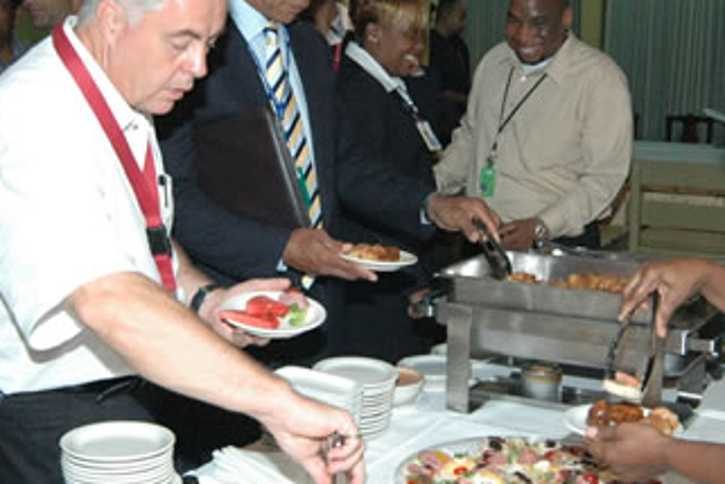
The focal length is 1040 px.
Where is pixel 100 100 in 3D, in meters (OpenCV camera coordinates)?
(-0.35, -0.19, 1.39)

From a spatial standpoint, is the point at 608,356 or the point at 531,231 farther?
the point at 531,231

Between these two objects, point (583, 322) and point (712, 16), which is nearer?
point (583, 322)

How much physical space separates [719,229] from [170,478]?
544 cm

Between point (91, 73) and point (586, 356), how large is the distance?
0.96 metres

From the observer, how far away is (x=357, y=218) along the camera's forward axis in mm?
2876

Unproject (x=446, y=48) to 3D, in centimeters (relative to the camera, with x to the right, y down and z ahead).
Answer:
(54, -124, 663)

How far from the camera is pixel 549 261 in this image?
7.22 feet

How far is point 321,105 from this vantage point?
2.31m

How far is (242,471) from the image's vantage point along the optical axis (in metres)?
1.59

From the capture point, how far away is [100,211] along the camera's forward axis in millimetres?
1275

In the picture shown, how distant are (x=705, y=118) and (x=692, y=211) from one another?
2.96 meters

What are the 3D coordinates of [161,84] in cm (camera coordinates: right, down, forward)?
(-28, -22, 145)

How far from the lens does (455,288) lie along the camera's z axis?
191cm

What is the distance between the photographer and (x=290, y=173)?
7.00ft

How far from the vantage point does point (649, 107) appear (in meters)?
9.84

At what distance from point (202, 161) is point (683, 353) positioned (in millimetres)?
1033

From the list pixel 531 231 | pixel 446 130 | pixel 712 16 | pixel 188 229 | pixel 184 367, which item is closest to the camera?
pixel 184 367

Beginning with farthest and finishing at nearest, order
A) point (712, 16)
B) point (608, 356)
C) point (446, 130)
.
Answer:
point (712, 16) > point (446, 130) > point (608, 356)

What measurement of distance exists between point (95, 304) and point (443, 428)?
0.80 meters

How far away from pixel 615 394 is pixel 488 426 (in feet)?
0.75

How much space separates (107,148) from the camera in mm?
1376

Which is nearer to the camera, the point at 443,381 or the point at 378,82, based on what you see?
the point at 443,381
